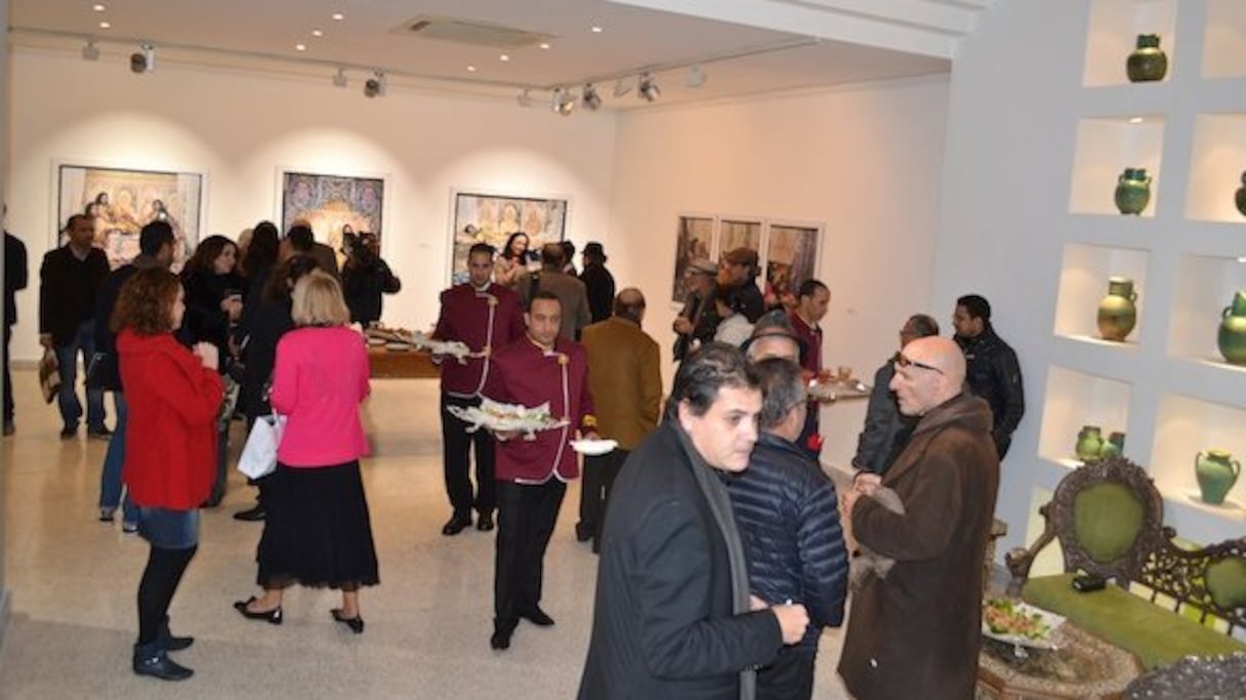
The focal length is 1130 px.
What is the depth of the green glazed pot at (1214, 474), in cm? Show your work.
Edge pixels: (1217, 450), (1217, 506)
Real size ~ 30.0 cm
Size in the image = 506 - 450 = 56 px
Depth = focal length * real size / size in the image = 1130 * 30.0 / 56 = 605.4 cm
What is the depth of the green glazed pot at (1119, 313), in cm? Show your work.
Edge pixels: (1116, 277), (1116, 342)
Real size ~ 39.1 cm
Size in the image = 342 - 277 = 65 px
Depth = focal length * real size / size in the image = 1130 * 39.1 / 65 = 679.7 cm
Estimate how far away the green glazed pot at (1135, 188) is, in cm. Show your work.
Edge pixels: (1132, 167), (1132, 215)
Real size ~ 28.2 cm
Size in the image = 215 - 167 = 48 px
Depth = focal length * real size / size in the image = 1130 * 28.2 / 48 = 663.9 cm
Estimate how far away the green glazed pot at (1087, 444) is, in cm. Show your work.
Edge pixels: (1089, 425), (1089, 461)
Real size ~ 22.3 cm
Size in the image = 461 - 425 = 36 px
Depth = focal length * real size / size in the image = 1130 * 22.3 / 36 = 700.0 cm
